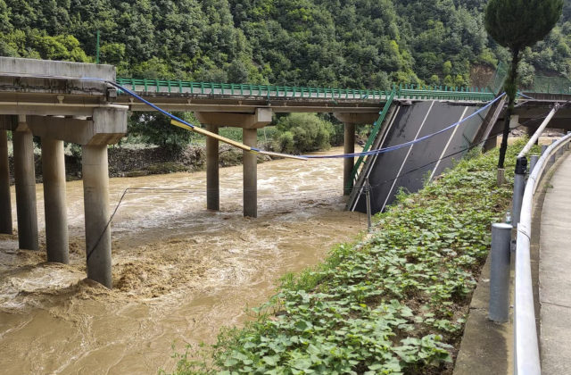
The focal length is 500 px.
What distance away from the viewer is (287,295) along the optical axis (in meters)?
6.56

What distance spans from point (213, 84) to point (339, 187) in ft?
41.1

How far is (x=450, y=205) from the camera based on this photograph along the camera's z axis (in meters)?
10.2

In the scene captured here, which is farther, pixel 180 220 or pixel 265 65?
pixel 265 65

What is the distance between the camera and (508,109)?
1369cm

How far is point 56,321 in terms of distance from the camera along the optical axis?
11.9 meters

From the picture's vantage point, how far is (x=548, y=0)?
1312 cm

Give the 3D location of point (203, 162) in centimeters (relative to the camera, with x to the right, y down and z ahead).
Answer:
(-688, -207, 4231)

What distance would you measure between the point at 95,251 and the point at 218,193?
12.4 meters

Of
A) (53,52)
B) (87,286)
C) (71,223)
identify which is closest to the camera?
(87,286)

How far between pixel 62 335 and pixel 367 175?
56.6 feet

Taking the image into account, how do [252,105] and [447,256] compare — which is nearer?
[447,256]

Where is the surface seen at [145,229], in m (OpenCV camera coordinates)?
(-6.13, 1.82, 22.05)

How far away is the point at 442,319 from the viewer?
5055 mm

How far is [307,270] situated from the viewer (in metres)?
9.47

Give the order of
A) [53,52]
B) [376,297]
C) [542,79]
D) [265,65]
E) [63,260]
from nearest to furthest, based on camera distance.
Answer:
[376,297], [63,260], [542,79], [53,52], [265,65]

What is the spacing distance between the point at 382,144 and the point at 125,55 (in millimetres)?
44770

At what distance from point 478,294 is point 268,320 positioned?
2240mm

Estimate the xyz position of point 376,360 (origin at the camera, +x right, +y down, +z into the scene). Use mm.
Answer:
(787, 1501, 4363)

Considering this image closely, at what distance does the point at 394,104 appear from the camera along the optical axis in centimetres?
2758

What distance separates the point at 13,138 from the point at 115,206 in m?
8.26

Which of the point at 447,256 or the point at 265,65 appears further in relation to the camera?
the point at 265,65

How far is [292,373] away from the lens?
4.27 m
